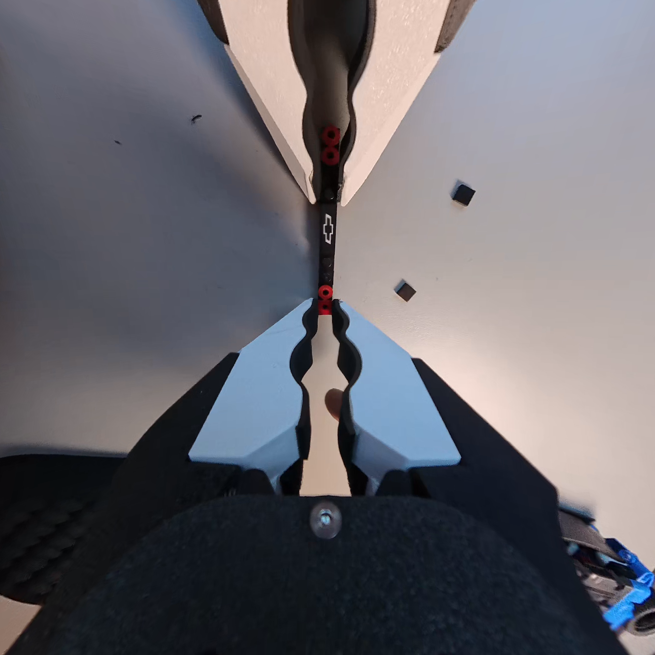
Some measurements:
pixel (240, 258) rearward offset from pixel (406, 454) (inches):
3.3
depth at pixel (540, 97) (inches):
5.1
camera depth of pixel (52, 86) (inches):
4.7
